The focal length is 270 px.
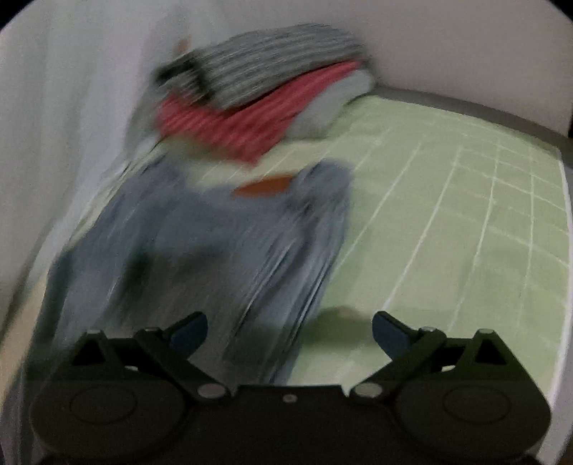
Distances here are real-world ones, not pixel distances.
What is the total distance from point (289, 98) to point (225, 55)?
0.307 feet

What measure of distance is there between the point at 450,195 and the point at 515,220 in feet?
0.223

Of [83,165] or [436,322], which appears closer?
[436,322]

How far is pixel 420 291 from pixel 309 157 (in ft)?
0.648

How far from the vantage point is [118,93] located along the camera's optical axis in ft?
1.134

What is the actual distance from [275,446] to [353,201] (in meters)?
0.219

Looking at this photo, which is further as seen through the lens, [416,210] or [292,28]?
[292,28]

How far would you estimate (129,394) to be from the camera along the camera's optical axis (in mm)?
47

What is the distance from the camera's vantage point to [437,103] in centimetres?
32.2

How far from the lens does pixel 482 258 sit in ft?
0.542

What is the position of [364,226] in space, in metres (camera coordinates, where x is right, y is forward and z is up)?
(0.057, 0.214, 0.019)

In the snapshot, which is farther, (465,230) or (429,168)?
(429,168)

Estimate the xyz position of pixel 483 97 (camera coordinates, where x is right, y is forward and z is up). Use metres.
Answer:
(0.293, 0.286, 0.235)

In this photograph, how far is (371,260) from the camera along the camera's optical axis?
0.193m

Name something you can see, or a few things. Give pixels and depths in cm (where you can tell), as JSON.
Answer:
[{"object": "white wall", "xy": [64, 107]}, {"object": "green grid mat", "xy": [448, 214], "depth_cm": 19.8}]

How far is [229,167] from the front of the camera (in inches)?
13.09

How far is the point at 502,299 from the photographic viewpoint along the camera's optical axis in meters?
0.142

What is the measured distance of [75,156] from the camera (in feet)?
1.117
